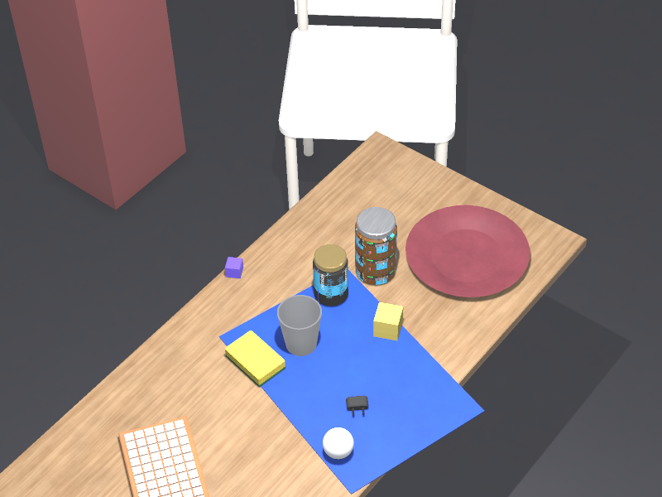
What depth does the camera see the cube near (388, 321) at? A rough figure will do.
Approximately 9 feet.
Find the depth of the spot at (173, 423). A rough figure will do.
Estimated at 8 feet.
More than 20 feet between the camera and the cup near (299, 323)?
no
